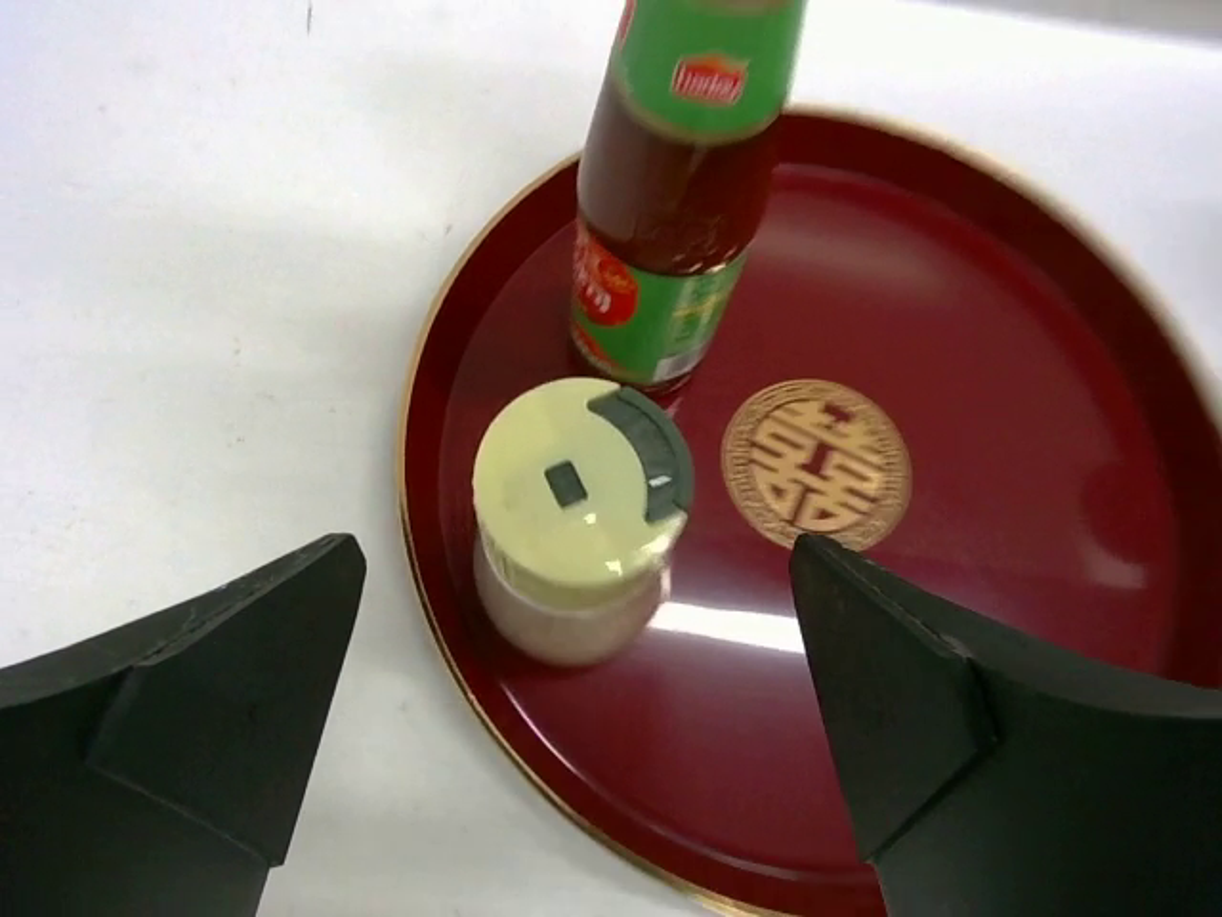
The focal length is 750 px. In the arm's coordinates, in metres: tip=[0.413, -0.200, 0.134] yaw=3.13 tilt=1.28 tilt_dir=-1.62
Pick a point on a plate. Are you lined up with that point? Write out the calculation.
Plate: pixel (940, 386)
Spot straight below the gripper: (571, 557)
Error right in the picture: about 0.156 m
Error up in the picture: about 0.102 m
Picture right, in the arm's axes = (cos(yaw), sin(yaw)) = (cos(3.13), sin(3.13)) = (-1.000, 0.012)
Picture up, in the arm's axes = (-sin(yaw), cos(yaw)) = (-0.012, -1.000)
Move = error right * picture right + error up * picture up = 0.156 * (-1.000, 0.012) + 0.102 * (-0.012, -1.000) = (-0.157, -0.100) m
Goal = tip + move = (0.413, -0.200) + (-0.157, -0.100) = (0.256, -0.300) m
Distance to move = sqrt((-0.157)^2 + (-0.100)^2) = 0.186 m
Lined up (within 0.02 m)? 0.186 >= 0.02, so no
